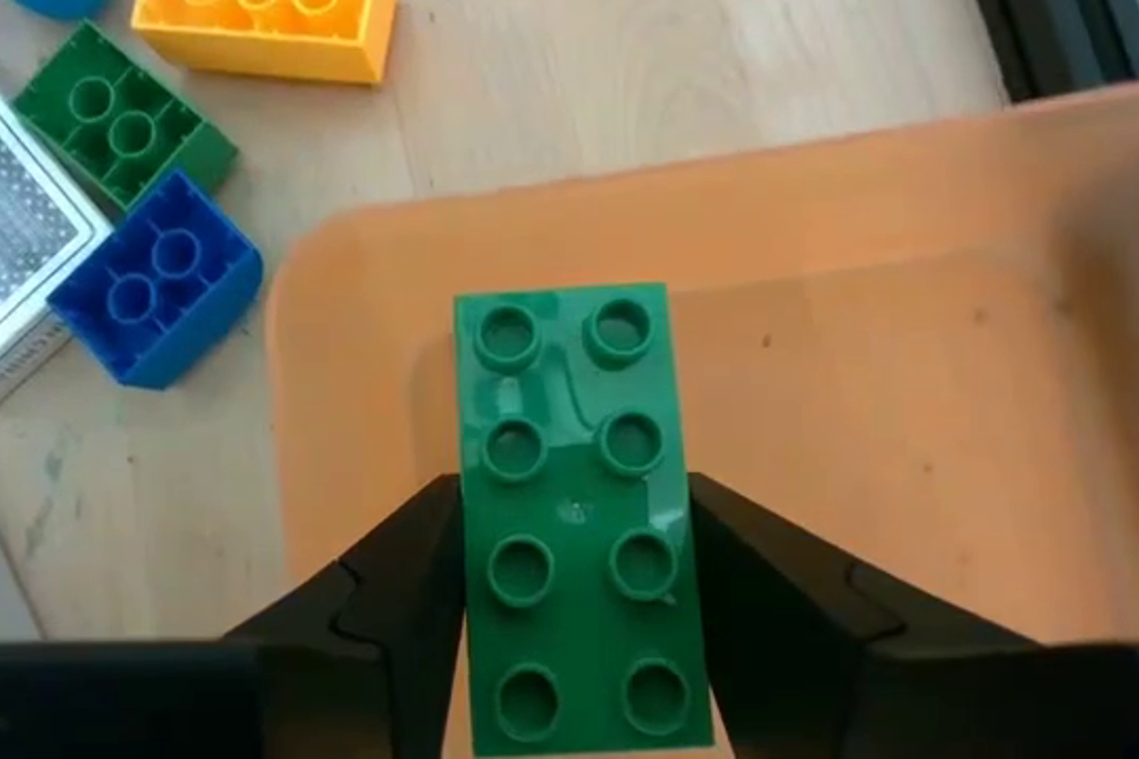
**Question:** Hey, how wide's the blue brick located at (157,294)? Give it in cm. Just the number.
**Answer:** 4.7

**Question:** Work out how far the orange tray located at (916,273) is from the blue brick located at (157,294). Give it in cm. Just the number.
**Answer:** 19.1

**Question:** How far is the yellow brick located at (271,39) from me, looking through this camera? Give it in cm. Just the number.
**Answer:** 17.2

